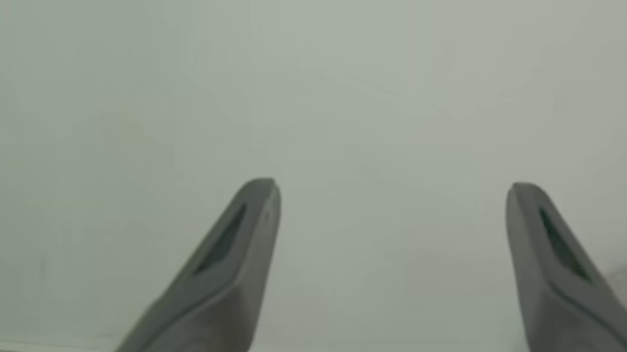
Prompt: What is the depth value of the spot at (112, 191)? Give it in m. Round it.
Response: 0.69 metres.

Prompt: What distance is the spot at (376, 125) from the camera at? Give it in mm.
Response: 575 millimetres.

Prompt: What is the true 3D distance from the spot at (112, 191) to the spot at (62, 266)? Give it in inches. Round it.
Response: 5 inches.

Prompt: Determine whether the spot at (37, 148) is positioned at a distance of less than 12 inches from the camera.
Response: No.

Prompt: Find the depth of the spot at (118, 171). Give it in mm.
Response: 670 millimetres.

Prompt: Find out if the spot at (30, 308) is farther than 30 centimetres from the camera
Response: Yes.

